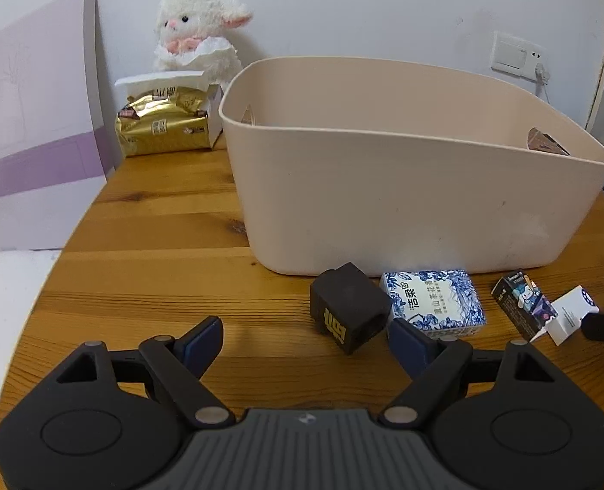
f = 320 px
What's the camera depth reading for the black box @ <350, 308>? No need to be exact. 17 centimeters
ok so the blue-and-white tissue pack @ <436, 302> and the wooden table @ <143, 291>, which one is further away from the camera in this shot The wooden table
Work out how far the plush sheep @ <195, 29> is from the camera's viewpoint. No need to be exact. 37 centimeters
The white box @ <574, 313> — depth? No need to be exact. 18 centimeters
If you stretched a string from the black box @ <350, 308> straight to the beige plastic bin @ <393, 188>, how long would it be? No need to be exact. 7 centimeters
